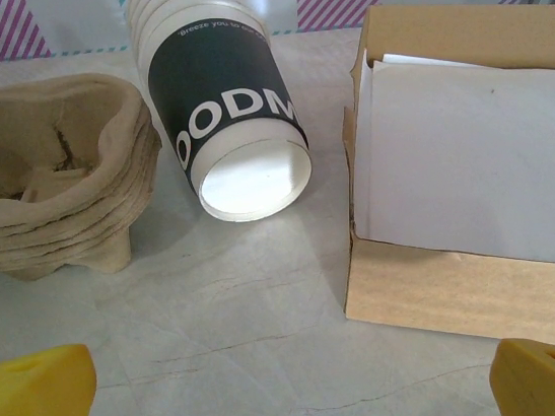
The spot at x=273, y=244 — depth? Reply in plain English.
The range from the camera to the spot at x=273, y=244 is 21.6 cm.
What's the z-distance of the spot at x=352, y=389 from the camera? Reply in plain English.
The z-distance from the camera to the spot at x=352, y=389 is 16.1 cm.
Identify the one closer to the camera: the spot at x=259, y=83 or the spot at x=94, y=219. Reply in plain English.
Of the spot at x=259, y=83 and the spot at x=94, y=219, the lower depth value goes to the spot at x=94, y=219.
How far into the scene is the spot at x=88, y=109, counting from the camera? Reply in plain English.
The spot at x=88, y=109 has a depth from the camera of 20.9 cm.
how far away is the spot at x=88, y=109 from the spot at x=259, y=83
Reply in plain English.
A string stretched from the spot at x=259, y=83 to the spot at x=88, y=109 would measure 9.0 cm.
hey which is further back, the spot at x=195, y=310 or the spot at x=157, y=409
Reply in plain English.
Between the spot at x=195, y=310 and the spot at x=157, y=409, the greater distance from the camera belongs to the spot at x=195, y=310.
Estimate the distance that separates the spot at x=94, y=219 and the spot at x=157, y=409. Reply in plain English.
In the real scene, the spot at x=94, y=219 and the spot at x=157, y=409 are separated by 8.1 cm, point to point.
